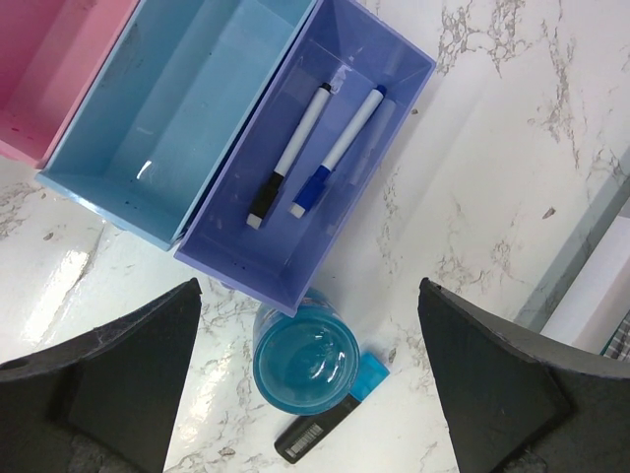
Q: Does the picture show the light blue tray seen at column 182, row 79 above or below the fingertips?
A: above
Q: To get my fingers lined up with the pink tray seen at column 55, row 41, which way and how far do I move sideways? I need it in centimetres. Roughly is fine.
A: 17 cm to the left
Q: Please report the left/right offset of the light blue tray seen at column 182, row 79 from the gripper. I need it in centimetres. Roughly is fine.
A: 9 cm to the left
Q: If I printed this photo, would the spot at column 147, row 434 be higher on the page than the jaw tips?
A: no
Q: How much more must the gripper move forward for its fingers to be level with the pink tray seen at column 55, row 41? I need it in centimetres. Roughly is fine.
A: 18 cm
